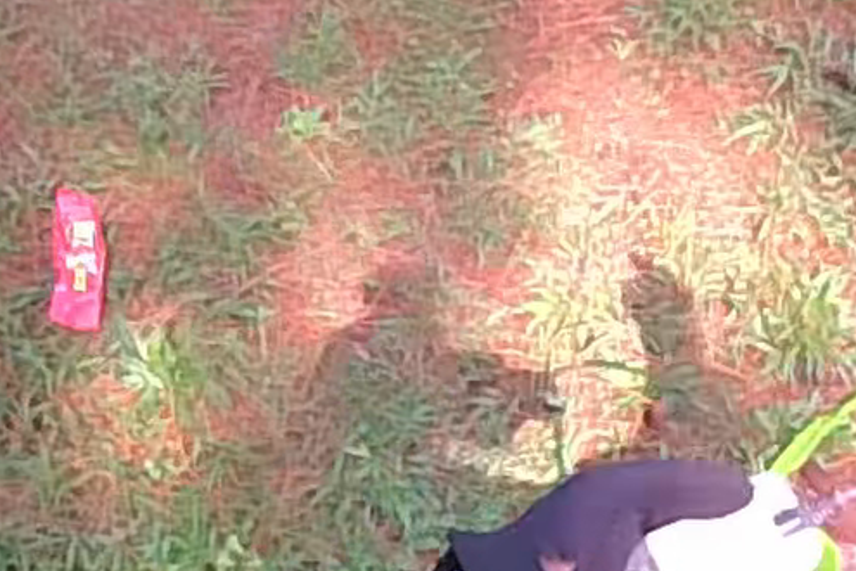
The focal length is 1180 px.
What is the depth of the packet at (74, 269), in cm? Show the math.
Edges: (80, 191), (74, 332)
True size ≈ 19.8 cm
Size in the image = √((80 - 74)² + (332 - 191)²) = 141 px
Depth = focal length · true size / size in the image = 1180 · 19.8 / 141 = 165.7 cm
